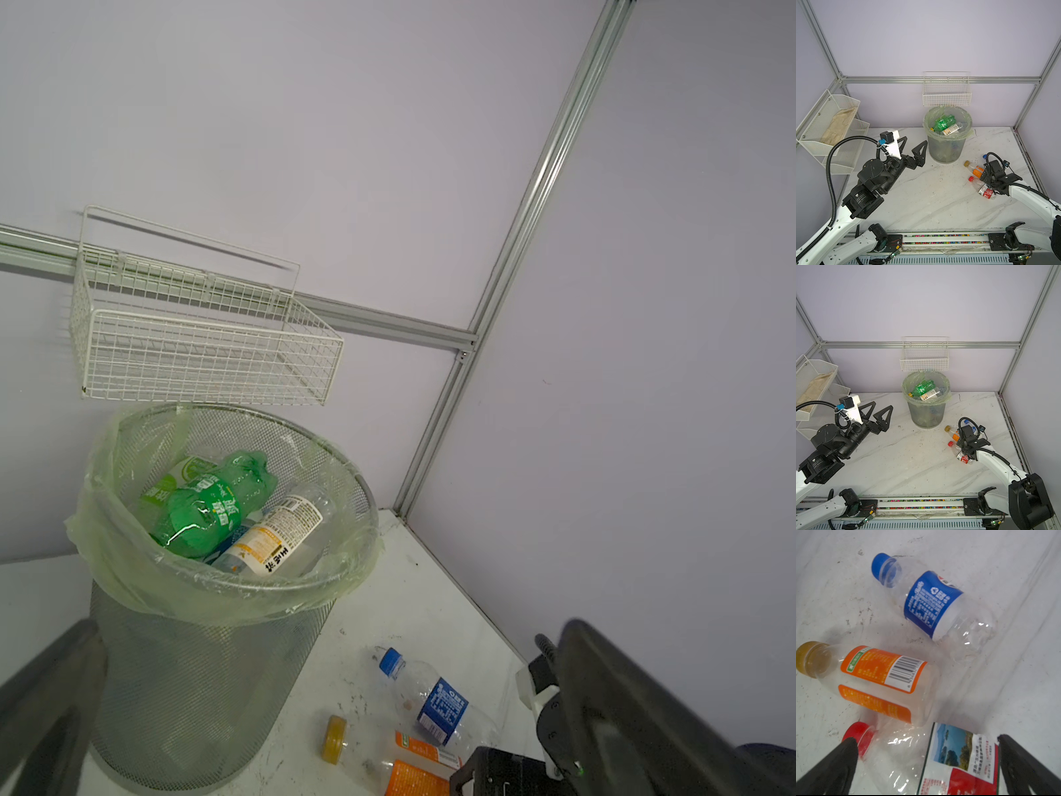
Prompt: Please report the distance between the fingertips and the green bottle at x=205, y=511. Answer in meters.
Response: around 0.33 m

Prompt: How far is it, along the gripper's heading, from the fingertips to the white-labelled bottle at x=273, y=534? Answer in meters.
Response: around 0.23 m

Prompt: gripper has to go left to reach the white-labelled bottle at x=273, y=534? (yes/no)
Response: yes

